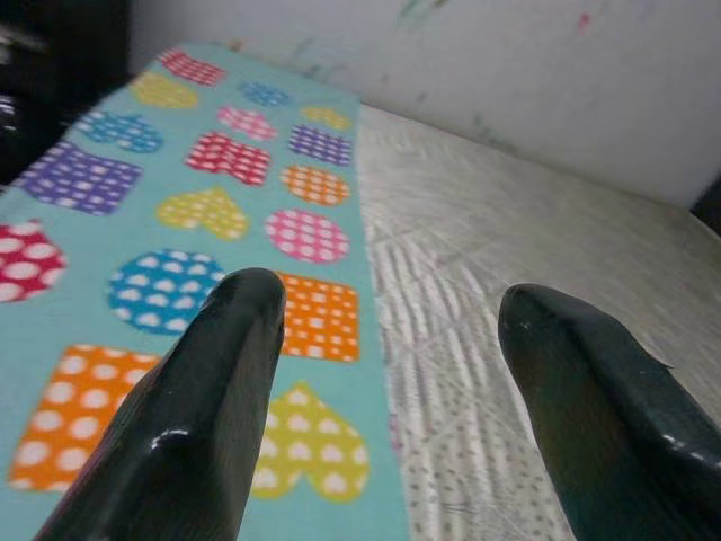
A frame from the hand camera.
Query: Estimate, in the real 3D scene, the distance from the spot at 367,489 to the spot at 259,294. Roughly is fine.
Result: 38cm.
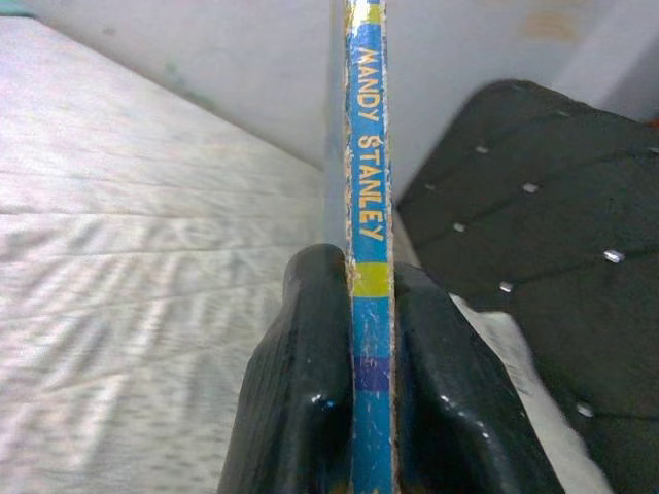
Query: Estimate, in the real 3D scene, the distance from the spot at 365,368 to the spot at 117,207. Roughly is fine.
Result: 74cm.
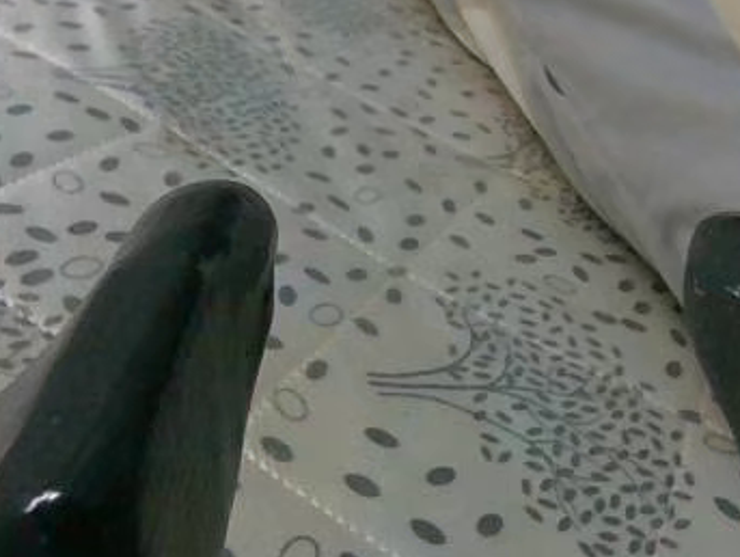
Query: Estimate, in the real 3D scene, the distance from the spot at 445,128 to the spot at 486,501. Roughly is fine.
Result: 20cm.
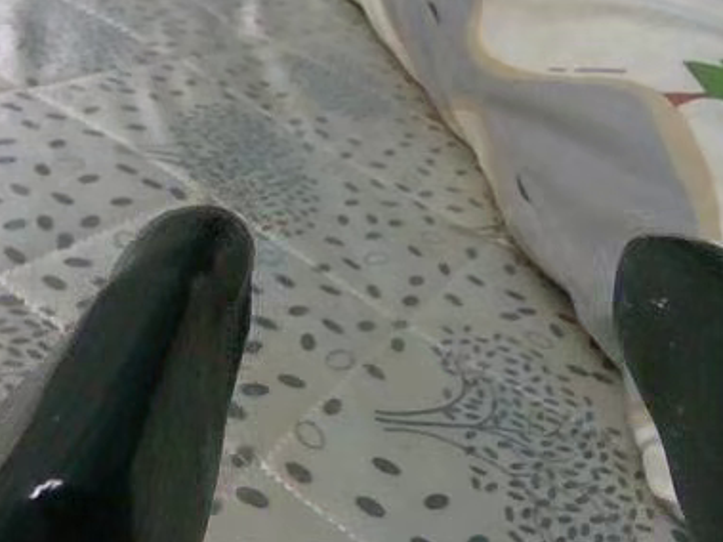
Query: Estimate, in the real 3D scene, the distance from the spot at 542,212 to the spot at 533,367. Roughly is fine.
Result: 8cm.
